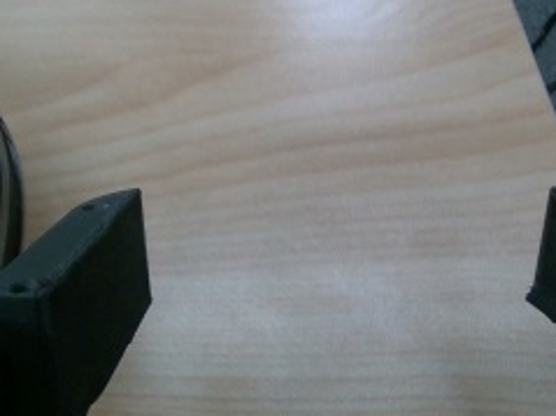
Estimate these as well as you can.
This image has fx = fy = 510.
Query: ok so the point at <56, 331> and the point at <445, 221>, which one is further away from the camera in this shot
Result: point at <445, 221>
Query: What's the as-the-crow-flies distance from the point at <445, 221> to the point at <164, 328>? Use inches. Leave out the unit.
Result: 3.3
Query: The point at <324, 26> — depth? Use inches. Leave out the unit.
Result: 7.4
Query: camera to the point at <243, 249> distance pls
Use inches. Leave out the unit.
Result: 5.7
Query: Give an estimate of the distance between the point at <159, 191> and the point at <324, 26>. Use inches. Leave out the unit.
Result: 3.5
Query: Check whether the distance from the camera to the point at <164, 328> exceeds 9 inches. Answer yes or no.
Result: no
Query: Given 3 inches, is the point at <378, 347> nearer the camera than that? Answer yes or no.
Result: no
